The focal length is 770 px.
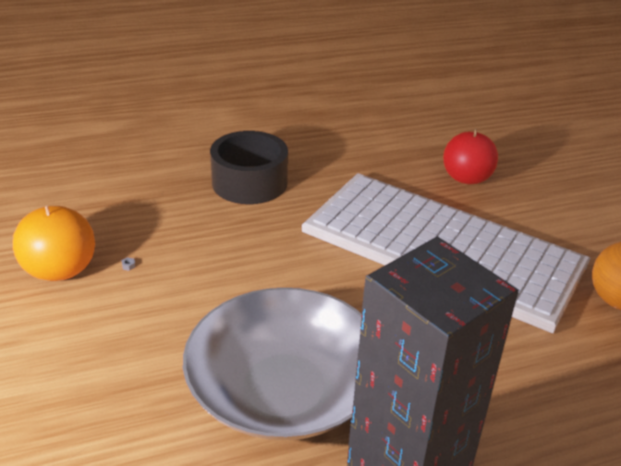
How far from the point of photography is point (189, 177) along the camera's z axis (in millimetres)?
976

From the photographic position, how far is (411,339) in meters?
0.498

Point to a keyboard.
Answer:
(416, 219)

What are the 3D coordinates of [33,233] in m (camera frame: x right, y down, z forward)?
(-0.271, 0.000, 0.769)

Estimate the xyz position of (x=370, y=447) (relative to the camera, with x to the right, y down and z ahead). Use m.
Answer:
(0.046, 0.166, 0.595)

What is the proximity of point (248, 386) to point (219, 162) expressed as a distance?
0.313 metres

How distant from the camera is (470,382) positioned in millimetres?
528

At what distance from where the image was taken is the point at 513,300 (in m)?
0.506

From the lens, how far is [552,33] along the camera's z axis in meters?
1.388

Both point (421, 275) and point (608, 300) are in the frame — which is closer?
point (421, 275)

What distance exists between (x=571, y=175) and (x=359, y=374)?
57.2cm

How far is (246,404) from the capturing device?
0.685 m

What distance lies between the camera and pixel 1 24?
1321mm

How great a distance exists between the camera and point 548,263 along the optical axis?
83.3 cm

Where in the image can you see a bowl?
(275, 362)

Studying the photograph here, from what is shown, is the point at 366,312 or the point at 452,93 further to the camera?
the point at 452,93

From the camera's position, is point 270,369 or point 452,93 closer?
point 270,369

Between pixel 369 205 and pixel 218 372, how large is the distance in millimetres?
302

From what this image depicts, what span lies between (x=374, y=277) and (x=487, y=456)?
0.792ft
